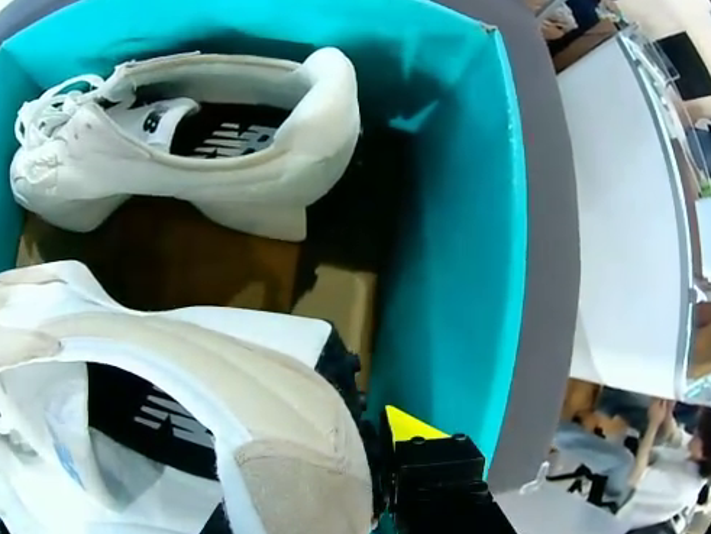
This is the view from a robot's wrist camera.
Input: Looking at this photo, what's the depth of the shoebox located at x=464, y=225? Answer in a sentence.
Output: The shoebox located at x=464, y=225 lies at roughly 0.134 metres from the camera.
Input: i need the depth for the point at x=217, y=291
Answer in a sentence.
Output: The distance between the lens and the point at x=217, y=291 is 0.200 metres.
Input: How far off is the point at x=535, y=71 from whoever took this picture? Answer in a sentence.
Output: The z-distance from the camera to the point at x=535, y=71 is 0.320 metres.
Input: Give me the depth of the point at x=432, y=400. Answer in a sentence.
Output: Relative to the camera, the point at x=432, y=400 sits at a depth of 0.129 metres.
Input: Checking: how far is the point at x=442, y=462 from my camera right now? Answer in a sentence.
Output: By my estimate, the point at x=442, y=462 is 0.069 metres from the camera.
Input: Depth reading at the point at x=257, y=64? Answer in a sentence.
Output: The photo places the point at x=257, y=64 at a depth of 0.128 metres.
